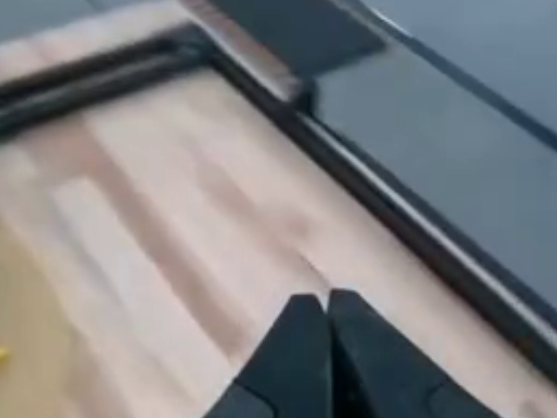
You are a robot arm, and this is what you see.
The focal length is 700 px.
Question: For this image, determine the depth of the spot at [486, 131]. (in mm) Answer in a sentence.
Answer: Looking through the camera, the spot at [486, 131] is about 2392 mm away.

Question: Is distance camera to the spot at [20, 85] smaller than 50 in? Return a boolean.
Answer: true

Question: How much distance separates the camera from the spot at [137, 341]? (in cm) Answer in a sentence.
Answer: The spot at [137, 341] sits 62.0 cm from the camera.

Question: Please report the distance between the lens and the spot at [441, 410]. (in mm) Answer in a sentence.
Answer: From the lens, the spot at [441, 410] is about 69 mm away.

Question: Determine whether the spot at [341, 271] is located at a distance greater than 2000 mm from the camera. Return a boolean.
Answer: false

